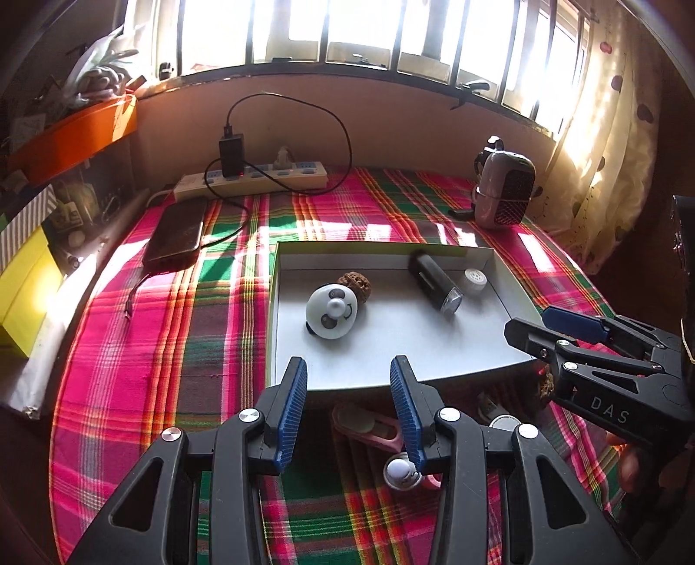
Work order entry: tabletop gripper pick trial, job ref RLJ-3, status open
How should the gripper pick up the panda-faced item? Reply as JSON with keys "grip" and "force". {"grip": "close the jaws on opposite sides of the rounded body", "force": "light"}
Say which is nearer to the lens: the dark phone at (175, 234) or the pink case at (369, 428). pink case
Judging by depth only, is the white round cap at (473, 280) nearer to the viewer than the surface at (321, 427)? Nope
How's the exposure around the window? Blown out, strongly backlit
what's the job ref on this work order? The job ref is RLJ-3.
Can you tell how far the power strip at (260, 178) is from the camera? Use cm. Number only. 37.5
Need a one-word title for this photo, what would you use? Workspace
